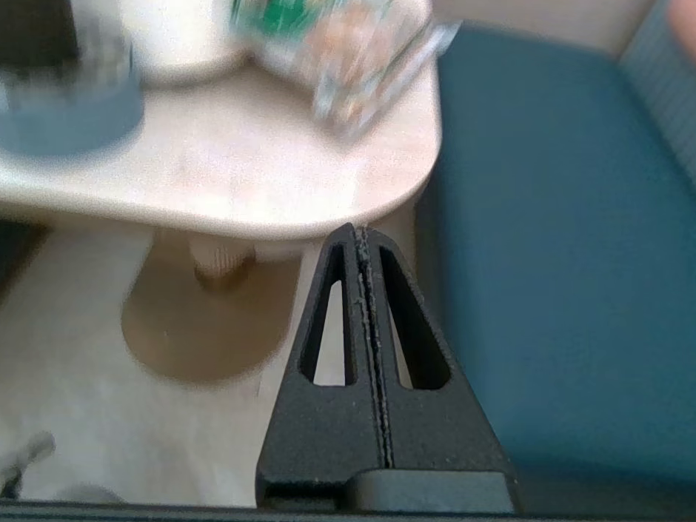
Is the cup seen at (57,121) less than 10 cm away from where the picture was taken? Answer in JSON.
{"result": false}
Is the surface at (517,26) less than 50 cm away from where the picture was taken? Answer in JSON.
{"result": false}
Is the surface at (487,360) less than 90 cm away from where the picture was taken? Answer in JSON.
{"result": true}
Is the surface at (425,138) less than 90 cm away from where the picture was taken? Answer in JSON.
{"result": true}
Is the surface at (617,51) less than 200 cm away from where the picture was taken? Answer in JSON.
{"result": true}
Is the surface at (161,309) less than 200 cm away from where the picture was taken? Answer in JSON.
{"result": true}
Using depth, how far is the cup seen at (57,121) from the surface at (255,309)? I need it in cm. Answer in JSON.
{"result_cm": 79.7}
